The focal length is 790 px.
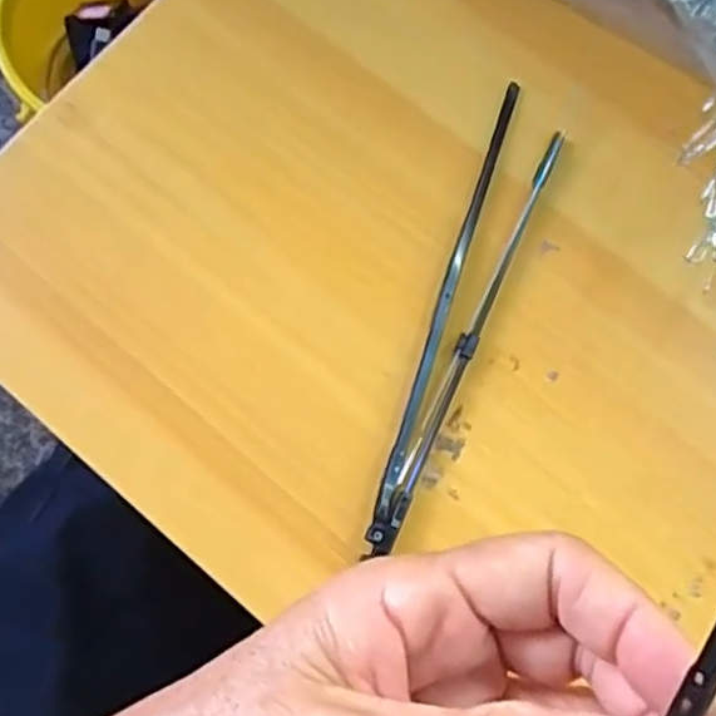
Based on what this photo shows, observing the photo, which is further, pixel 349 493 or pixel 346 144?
pixel 346 144

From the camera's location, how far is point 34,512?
35.5 centimetres

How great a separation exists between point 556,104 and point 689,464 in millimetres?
144

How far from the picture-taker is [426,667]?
17.5cm

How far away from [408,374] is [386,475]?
3.8cm

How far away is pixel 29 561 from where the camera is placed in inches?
13.88

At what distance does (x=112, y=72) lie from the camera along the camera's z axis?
0.306 metres

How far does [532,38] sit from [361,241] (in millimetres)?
108

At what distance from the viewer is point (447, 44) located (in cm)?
31.2

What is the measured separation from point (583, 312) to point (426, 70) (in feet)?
0.369

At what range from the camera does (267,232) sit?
29.5 centimetres

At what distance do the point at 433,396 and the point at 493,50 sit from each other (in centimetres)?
14.1

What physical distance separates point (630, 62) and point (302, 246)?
147 mm

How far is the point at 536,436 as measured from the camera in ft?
0.912

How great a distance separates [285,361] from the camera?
28.7 centimetres

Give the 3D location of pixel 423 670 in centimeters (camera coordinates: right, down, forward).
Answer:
(1.5, 7.0, 17.6)

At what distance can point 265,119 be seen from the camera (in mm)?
302

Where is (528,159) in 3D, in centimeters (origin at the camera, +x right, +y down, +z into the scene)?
(6.5, -7.5, 30.1)

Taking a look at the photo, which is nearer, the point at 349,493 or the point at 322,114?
the point at 349,493

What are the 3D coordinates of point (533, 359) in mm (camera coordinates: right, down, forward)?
(63, 0, 283)
